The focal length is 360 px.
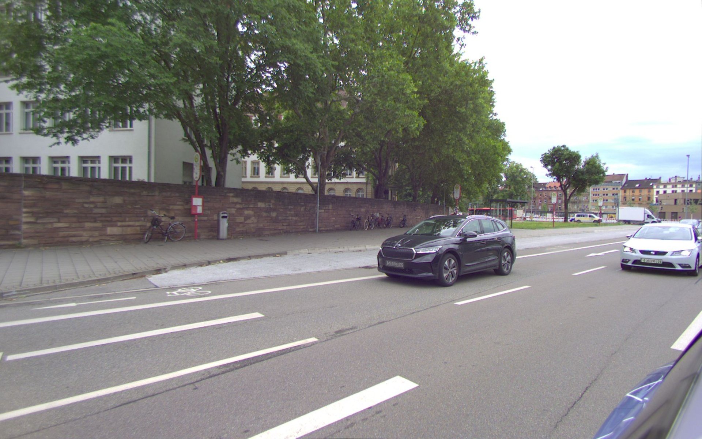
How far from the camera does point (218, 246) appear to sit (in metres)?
13.6

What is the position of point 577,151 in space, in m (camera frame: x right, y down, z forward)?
(31.56, -8.34, 49.49)

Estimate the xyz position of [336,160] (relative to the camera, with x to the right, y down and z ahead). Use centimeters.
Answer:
(-72, -378, 2574)

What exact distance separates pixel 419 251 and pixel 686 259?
798 cm

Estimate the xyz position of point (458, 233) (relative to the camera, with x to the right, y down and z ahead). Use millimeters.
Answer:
(2704, 412, 8763)

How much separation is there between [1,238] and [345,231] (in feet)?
51.8

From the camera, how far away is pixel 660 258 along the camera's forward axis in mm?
10334

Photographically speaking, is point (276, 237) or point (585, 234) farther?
point (585, 234)

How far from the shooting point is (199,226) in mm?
15660

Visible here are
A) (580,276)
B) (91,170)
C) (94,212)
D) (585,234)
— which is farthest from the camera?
(585,234)

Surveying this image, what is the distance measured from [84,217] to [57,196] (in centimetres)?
101

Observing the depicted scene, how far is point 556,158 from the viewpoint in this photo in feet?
171

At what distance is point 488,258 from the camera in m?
9.31

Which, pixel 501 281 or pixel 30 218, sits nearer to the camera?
pixel 501 281

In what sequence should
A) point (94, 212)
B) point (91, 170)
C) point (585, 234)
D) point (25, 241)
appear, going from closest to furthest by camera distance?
point (25, 241) → point (94, 212) → point (91, 170) → point (585, 234)

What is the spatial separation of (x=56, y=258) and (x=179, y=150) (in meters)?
15.3

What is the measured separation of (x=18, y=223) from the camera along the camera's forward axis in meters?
11.1

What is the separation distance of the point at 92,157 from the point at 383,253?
22118mm

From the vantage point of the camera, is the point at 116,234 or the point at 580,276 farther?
the point at 116,234

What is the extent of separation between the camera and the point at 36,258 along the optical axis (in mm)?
9620

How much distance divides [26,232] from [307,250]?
8886 mm

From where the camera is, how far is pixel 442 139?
22.1 m

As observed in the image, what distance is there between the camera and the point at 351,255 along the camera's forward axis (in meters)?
13.6
